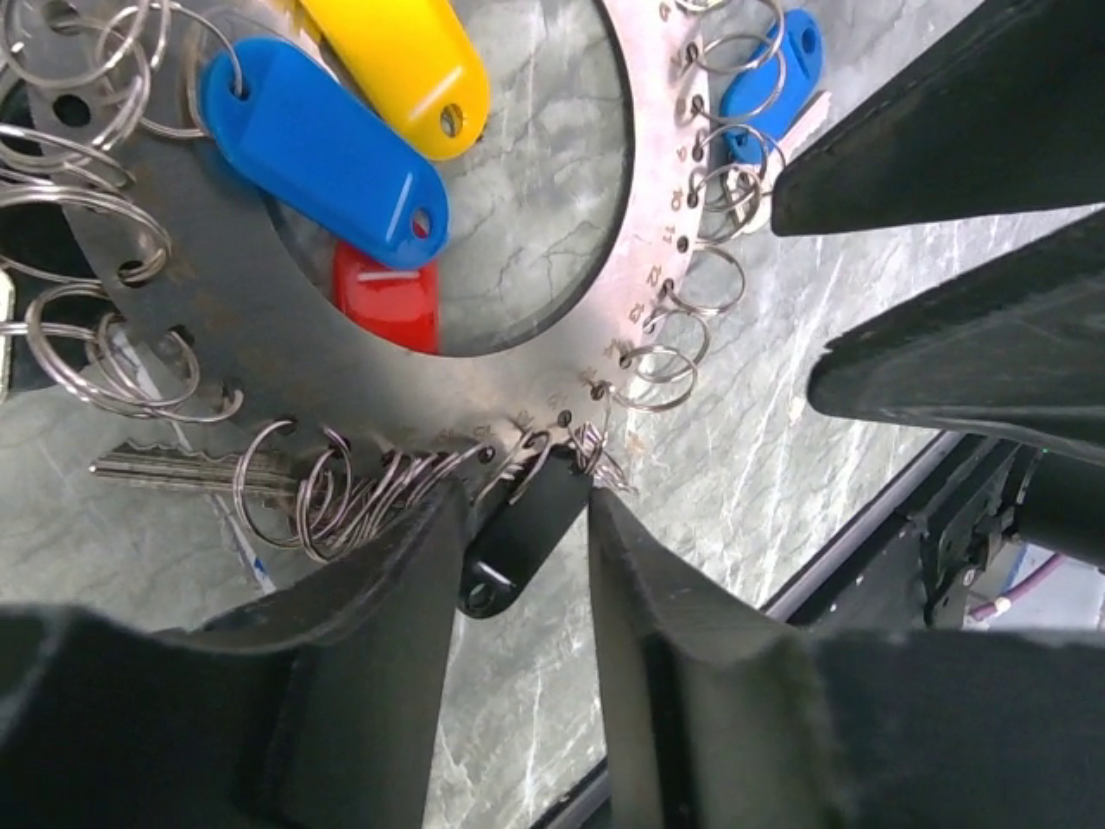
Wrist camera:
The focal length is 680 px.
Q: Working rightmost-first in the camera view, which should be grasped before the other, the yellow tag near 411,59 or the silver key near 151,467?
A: the yellow tag
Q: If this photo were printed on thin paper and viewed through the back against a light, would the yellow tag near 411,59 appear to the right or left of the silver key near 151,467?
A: left
